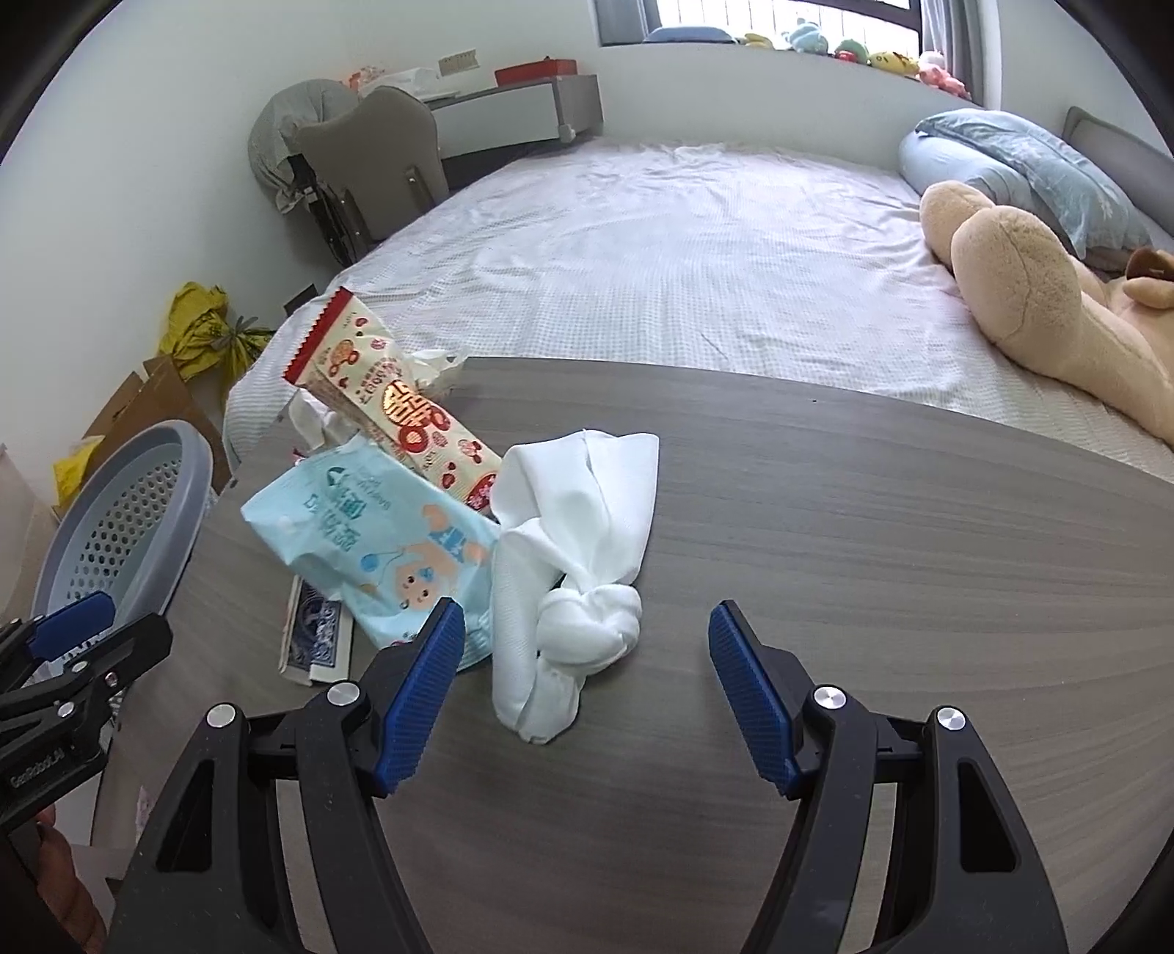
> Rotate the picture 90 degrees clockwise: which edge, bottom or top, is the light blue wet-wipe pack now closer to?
top
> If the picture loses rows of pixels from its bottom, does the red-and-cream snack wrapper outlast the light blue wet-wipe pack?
yes
